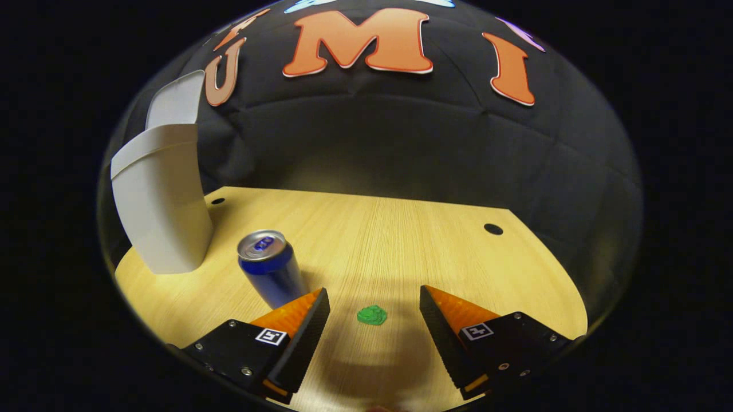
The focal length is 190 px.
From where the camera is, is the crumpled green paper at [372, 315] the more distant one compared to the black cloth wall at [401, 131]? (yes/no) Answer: no
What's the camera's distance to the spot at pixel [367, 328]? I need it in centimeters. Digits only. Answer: 17.4
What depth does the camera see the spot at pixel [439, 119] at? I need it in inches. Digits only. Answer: 13.6
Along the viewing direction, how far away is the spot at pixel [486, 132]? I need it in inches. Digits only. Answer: 13.4
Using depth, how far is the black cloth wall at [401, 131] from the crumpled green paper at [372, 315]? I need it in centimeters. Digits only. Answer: 40.6
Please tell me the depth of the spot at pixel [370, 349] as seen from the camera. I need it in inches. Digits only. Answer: 5.8
